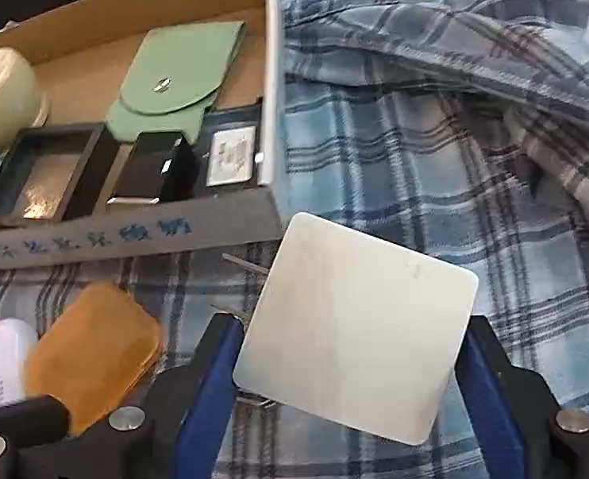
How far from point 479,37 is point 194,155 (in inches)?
5.95

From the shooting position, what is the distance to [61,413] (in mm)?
125

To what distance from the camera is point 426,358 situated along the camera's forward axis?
0.10 metres

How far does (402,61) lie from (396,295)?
147 millimetres

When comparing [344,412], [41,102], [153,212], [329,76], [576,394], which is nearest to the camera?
[344,412]

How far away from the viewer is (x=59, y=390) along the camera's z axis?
17.3 centimetres

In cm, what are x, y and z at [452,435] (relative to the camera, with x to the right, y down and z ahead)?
(5.2, 6.9, 15.2)

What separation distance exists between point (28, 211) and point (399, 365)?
0.23 m

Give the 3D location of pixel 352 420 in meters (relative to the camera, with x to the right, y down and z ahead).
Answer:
(0.012, 0.041, 0.103)

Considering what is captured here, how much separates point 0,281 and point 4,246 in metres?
0.03

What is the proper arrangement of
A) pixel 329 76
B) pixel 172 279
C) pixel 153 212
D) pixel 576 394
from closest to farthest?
pixel 576 394 < pixel 153 212 < pixel 172 279 < pixel 329 76

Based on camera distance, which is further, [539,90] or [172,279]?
[172,279]

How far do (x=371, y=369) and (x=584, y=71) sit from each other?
0.571 feet

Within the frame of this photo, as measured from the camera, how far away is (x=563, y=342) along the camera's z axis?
0.532 ft

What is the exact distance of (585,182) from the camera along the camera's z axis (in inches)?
6.57

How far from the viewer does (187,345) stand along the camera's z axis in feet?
0.63

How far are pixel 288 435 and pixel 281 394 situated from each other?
69 millimetres

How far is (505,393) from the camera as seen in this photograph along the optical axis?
0.277 ft

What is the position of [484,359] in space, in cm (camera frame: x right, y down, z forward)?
(4.0, 2.6, 9.6)

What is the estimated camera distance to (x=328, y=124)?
9.44 inches

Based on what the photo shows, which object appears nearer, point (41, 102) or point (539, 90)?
point (539, 90)

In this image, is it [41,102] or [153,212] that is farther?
[41,102]

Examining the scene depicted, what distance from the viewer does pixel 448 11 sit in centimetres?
22.7
